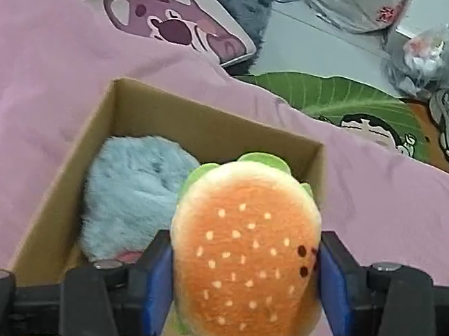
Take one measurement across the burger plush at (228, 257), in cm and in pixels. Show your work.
Actual size ≈ 3.7 cm
Edges: (173, 256), (316, 260)
Apparent size = √((316 − 173)² + (260 − 256)²) = 143 px
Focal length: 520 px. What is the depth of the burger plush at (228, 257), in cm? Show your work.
Depth = focal length × actual size ÷ apparent size = 520 × 3.7 ÷ 143 = 13.5 cm
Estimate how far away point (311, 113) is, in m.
1.16
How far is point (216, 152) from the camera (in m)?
0.35
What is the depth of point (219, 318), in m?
0.13
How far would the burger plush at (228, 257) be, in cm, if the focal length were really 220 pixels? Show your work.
Depth = focal length × actual size ÷ apparent size = 220 × 3.7 ÷ 143 = 5.7 cm
